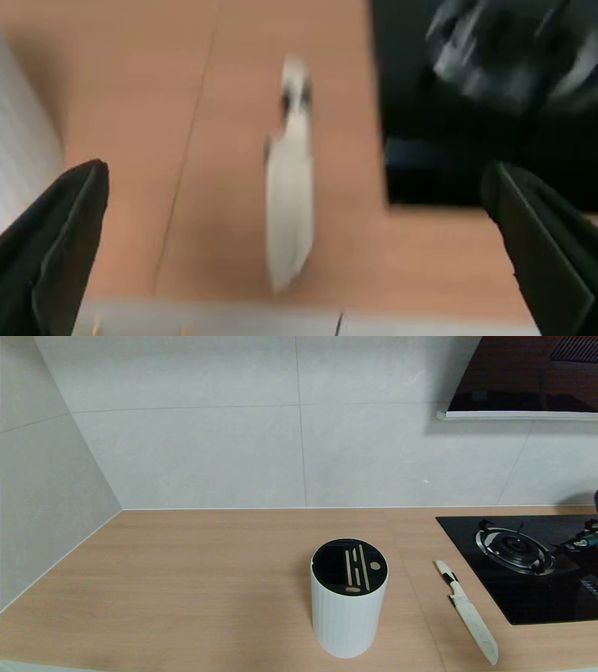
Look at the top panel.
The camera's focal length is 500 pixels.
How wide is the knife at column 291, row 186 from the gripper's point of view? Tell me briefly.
Edge to edge, the knife at column 291, row 186 spans 1.7 inches.
